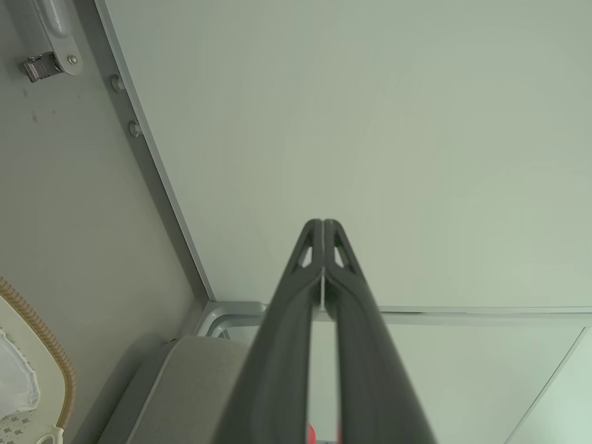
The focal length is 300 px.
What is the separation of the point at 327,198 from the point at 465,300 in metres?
0.506

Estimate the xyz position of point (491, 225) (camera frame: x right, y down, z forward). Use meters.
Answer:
(0.456, 0.008, 0.666)

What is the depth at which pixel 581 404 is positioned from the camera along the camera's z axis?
99.0 cm

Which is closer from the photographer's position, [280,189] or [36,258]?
[36,258]

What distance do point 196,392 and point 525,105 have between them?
0.854 meters

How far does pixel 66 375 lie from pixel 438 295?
32.23 inches

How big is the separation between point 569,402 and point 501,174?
3.339 feet

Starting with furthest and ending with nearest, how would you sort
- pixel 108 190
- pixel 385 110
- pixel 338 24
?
1. pixel 108 190
2. pixel 385 110
3. pixel 338 24

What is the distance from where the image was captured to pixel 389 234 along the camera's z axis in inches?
28.87

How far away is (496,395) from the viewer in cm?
103.9

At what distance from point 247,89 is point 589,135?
2.176ft

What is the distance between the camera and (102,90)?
2.057ft

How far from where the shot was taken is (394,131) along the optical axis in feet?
1.933

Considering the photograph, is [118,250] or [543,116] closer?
[543,116]

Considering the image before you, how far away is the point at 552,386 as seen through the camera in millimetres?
952

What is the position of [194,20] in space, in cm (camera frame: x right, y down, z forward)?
(-18.4, -36.5, 53.0)

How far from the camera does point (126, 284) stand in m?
0.701

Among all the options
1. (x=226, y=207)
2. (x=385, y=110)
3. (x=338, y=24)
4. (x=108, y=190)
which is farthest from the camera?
(x=226, y=207)

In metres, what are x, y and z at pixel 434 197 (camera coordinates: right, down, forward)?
(0.314, -0.056, 0.657)

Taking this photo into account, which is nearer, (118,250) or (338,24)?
(338,24)

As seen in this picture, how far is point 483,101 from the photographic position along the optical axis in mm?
525

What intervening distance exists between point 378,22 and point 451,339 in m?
0.903

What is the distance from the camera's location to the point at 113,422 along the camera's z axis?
2.075 ft
